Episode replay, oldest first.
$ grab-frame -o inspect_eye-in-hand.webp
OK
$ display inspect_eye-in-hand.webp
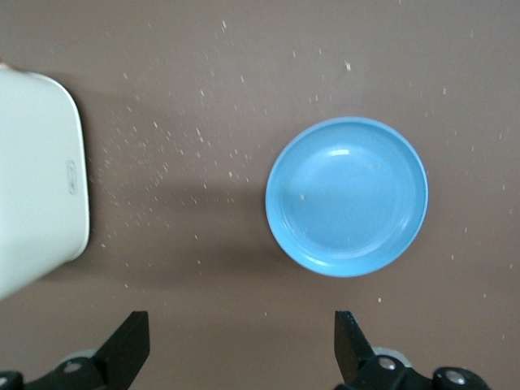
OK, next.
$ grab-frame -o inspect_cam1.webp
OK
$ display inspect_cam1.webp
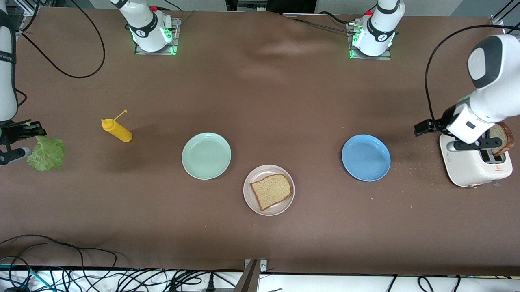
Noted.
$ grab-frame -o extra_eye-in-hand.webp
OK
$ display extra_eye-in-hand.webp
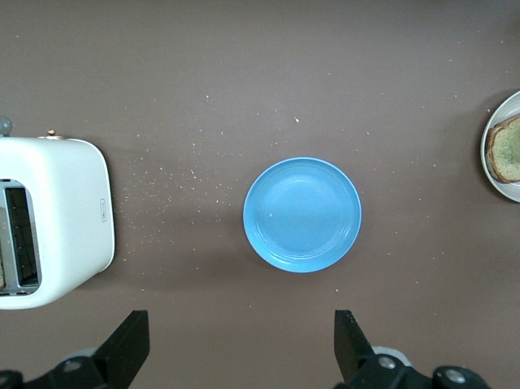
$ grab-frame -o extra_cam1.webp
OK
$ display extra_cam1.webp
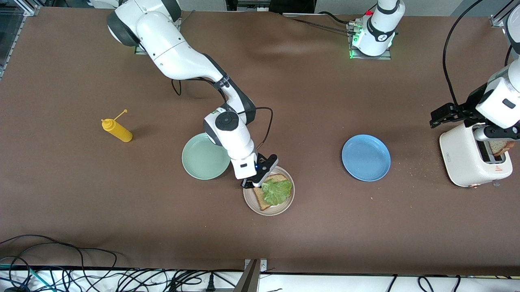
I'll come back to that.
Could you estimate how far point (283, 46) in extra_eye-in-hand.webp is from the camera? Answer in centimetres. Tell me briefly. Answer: 51.3 centimetres, roughly.
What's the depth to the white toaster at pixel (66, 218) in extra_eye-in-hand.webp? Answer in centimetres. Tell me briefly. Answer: 41.0 centimetres.
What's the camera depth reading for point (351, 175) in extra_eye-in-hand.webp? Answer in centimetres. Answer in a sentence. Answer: It's 54.4 centimetres away.
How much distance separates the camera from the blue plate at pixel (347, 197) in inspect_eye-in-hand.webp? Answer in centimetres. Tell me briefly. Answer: Approximately 40.2 centimetres.
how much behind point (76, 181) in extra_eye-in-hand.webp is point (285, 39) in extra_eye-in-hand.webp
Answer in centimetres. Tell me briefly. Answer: Roughly 7.6 centimetres.
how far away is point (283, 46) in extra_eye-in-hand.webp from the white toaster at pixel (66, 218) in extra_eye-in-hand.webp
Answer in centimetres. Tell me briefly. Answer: Approximately 41.5 centimetres.
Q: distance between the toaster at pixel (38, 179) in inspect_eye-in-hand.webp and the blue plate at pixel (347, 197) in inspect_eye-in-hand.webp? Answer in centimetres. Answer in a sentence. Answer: I get 34.3 centimetres.
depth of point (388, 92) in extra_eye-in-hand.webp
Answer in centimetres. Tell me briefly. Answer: About 52.4 centimetres.
